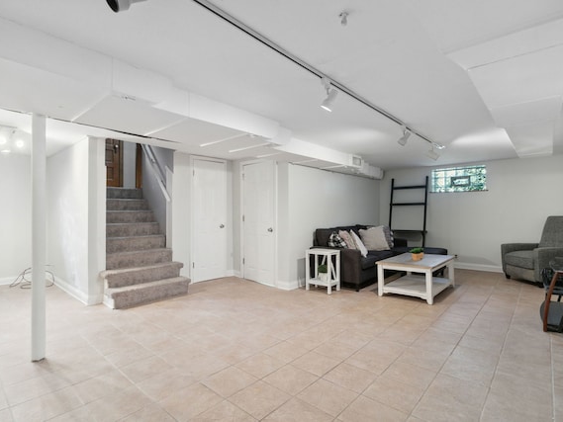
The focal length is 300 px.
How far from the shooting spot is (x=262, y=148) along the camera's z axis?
3886 millimetres

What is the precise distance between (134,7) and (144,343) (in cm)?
260

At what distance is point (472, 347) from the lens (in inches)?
105

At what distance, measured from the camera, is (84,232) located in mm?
3909

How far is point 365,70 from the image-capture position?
2217mm

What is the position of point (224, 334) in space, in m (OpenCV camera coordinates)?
(-0.56, 1.21, 2.95)

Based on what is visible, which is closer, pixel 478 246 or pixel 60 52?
pixel 60 52

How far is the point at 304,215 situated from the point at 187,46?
3.53m

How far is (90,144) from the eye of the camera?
12.7 ft

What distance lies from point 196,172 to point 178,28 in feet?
11.5

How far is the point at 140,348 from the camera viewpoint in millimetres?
2653

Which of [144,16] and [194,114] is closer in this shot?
[144,16]

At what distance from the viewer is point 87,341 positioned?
2783mm

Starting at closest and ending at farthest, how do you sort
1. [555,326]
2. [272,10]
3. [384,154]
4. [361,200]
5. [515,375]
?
[272,10], [515,375], [555,326], [384,154], [361,200]

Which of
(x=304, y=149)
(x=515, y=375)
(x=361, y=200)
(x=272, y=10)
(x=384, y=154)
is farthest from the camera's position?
(x=361, y=200)

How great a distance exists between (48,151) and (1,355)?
138 inches

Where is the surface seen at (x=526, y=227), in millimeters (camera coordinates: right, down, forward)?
(4675, 322, 5822)

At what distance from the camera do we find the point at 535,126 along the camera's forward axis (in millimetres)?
3104

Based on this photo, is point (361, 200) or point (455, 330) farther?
point (361, 200)

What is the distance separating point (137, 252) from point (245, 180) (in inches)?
83.3

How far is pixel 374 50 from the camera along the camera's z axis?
76.5 inches

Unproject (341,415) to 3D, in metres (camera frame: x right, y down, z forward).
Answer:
(0.35, 1.20, 1.77)

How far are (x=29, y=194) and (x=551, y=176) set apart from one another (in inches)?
369
